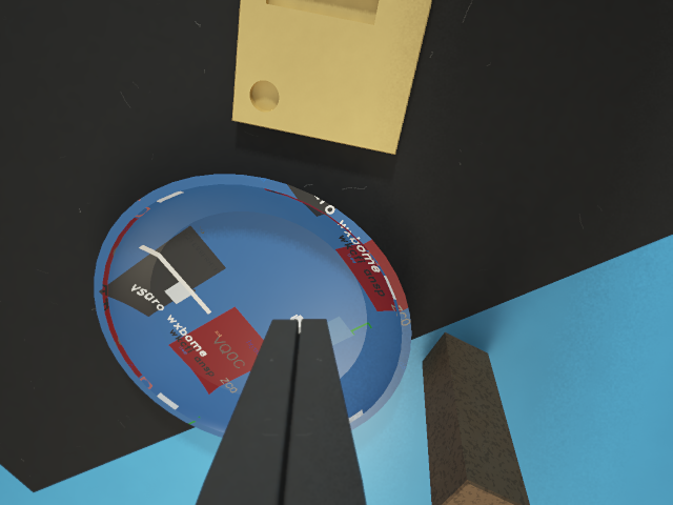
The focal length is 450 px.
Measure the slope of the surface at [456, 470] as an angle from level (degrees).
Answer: 90
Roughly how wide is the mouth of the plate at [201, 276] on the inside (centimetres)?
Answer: 17
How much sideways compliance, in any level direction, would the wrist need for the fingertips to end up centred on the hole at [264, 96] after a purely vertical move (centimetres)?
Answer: 6
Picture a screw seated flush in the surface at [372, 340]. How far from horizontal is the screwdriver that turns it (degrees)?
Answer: 56
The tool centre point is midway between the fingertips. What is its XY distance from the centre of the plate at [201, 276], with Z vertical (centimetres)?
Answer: 10
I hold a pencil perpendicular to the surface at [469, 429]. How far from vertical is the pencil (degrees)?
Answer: 90
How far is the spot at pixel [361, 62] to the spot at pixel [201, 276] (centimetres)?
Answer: 14
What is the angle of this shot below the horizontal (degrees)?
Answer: 63
